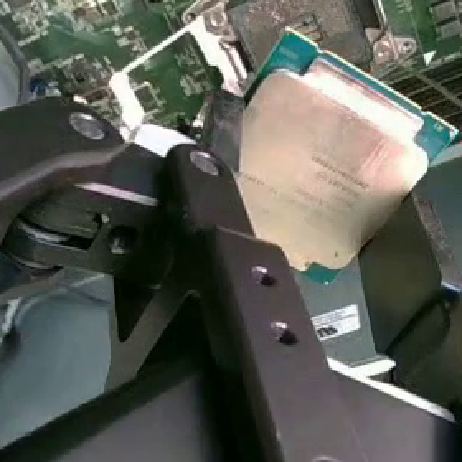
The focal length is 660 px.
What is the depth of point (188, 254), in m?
0.093
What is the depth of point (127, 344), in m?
0.100
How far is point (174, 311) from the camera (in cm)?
9.0
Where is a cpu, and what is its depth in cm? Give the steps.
Position in the image: (332, 165)
Endpoints: (242, 114), (393, 209)
Apparent size = √((393 - 242)² + (209 - 114)²) = 178 px
Actual size ≈ 4.1 cm
Depth = focal length · actual size / apparent size = 660 · 4.1 / 178 = 15.2 cm
